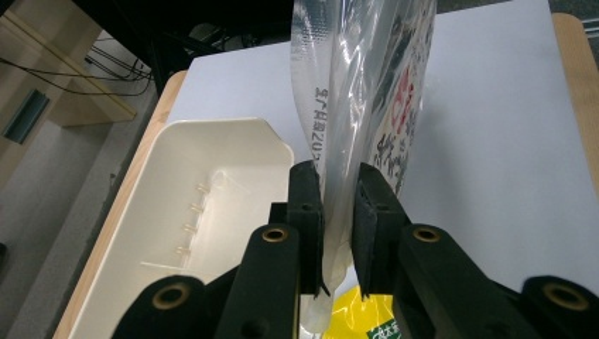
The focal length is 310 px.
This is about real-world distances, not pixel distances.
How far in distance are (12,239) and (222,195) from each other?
169.6 centimetres

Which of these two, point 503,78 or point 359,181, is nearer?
point 359,181

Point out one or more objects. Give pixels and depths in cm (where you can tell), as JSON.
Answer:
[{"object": "cream tray", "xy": [212, 184], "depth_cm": 37.4}, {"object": "clear bag", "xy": [368, 91]}]

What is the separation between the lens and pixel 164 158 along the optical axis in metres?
0.323

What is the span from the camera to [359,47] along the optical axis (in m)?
0.088

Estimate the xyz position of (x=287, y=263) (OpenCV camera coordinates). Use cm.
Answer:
(-0.3, 1.9, 6.3)

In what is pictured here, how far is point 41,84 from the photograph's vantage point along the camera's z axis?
1.188 metres

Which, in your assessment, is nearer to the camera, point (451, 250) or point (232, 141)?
point (451, 250)

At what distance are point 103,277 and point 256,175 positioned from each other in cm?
17.6

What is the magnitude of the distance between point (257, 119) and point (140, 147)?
1.003 ft

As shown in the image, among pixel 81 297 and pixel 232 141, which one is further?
pixel 81 297

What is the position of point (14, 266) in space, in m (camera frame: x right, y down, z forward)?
(-1.267, 0.430, 1.354)

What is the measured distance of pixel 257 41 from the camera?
150.3 centimetres

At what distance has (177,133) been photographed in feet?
1.056

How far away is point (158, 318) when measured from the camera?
5.2 cm

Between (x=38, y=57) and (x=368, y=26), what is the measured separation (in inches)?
60.94

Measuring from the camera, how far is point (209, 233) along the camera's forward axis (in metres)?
0.347

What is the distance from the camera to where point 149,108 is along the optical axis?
1566mm
